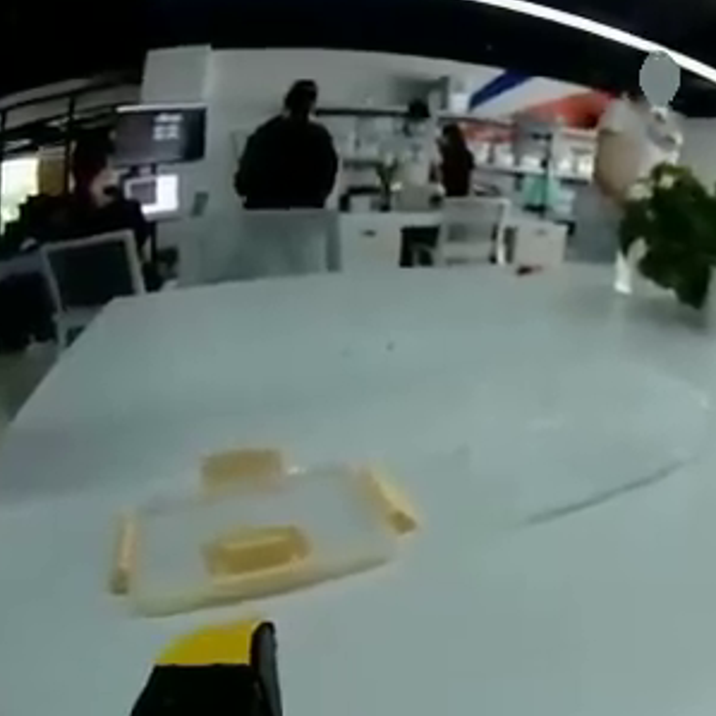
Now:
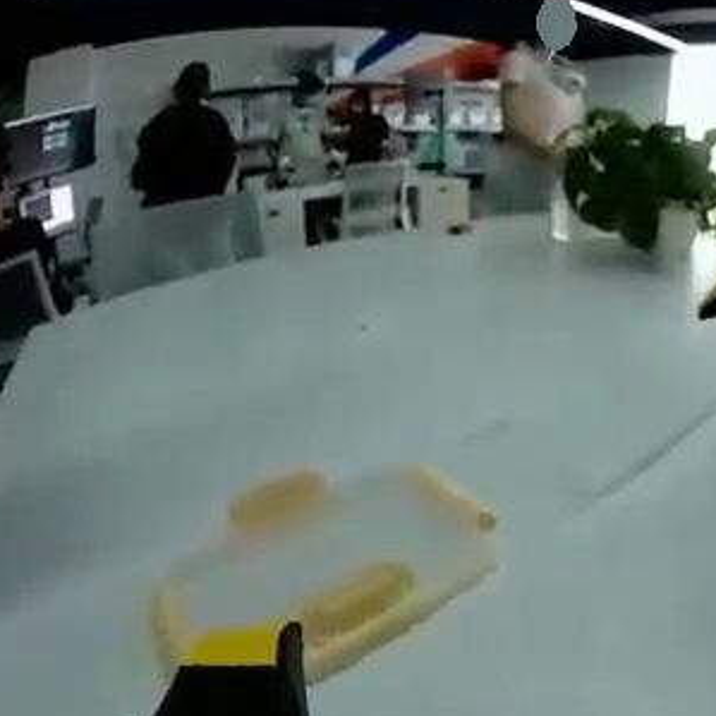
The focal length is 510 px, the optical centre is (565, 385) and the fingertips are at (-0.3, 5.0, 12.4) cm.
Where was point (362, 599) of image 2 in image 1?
[256, 548]
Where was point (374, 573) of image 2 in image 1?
[272, 530]
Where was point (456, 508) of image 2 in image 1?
[383, 505]
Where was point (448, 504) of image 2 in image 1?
[379, 500]
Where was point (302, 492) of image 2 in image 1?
[261, 465]
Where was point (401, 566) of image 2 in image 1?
[300, 532]
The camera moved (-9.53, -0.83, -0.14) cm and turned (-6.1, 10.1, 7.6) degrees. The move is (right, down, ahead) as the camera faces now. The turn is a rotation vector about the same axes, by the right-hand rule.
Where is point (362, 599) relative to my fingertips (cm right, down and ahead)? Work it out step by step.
Same point in image 1: (256, 548)
Lens distortion: too large to triangulate
Depth by eye ~ 19.5 cm
Right of the camera ~ -8.8 cm
Down from the camera ~ 9.3 cm
Offset = (right, down, depth) - fingertips = (-8.8, 9.3, 19.5) - (-0.3, 5.0, 12.4) = (-8.5, 4.3, 7.1) cm
Is that point where the fingertips would close? no
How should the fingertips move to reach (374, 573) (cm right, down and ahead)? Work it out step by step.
Same point in image 1: (272, 530)
Lens distortion: too large to triangulate
Depth by eye ~ 20.3 cm
Right of the camera ~ -8.4 cm
Down from the camera ~ 8.3 cm
Offset = (right, down, depth) - fingertips = (-8.4, 8.3, 20.3) - (-0.3, 5.0, 12.4) = (-8.1, 3.3, 7.9) cm
Is that point where the fingertips would close? no
